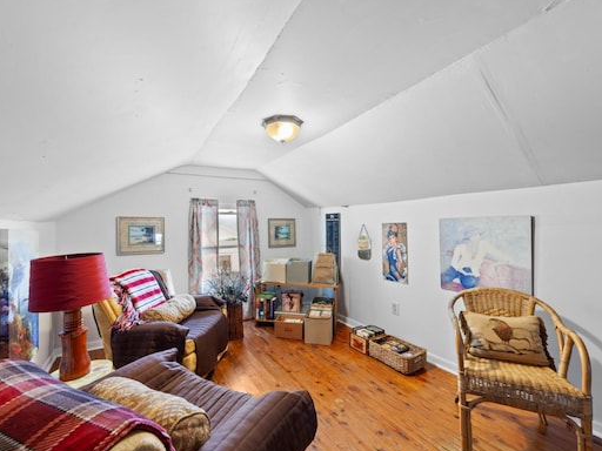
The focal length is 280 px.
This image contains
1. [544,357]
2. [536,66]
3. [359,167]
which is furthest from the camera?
[359,167]

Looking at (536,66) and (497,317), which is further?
(497,317)

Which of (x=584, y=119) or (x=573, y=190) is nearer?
(x=584, y=119)

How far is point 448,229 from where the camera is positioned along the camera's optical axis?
262 centimetres

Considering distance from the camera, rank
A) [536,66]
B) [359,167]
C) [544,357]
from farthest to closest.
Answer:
[359,167]
[544,357]
[536,66]

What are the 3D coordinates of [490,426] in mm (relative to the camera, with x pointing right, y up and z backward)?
(1238, -1321, -1882)

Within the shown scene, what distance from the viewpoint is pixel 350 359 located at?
2799 millimetres

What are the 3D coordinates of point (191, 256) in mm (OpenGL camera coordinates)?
(-1393, -394, -3526)

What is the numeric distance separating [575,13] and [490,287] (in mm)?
1847

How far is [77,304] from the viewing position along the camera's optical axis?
4.78ft

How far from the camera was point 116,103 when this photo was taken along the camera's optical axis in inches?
41.8

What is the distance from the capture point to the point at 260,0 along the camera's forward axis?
89 cm

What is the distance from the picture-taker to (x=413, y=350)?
8.99ft

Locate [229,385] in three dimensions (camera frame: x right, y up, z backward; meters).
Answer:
(-0.60, -1.34, -2.33)

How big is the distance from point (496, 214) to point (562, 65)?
1.28m

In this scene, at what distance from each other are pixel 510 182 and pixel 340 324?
2.55 metres

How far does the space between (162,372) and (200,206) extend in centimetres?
255

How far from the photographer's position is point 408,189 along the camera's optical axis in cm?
276

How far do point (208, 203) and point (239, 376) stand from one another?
7.01ft

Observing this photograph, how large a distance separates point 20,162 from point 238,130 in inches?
57.9

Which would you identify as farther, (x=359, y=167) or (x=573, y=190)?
(x=359, y=167)

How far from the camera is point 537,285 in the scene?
82.0 inches

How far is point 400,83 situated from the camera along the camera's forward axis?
1.58m
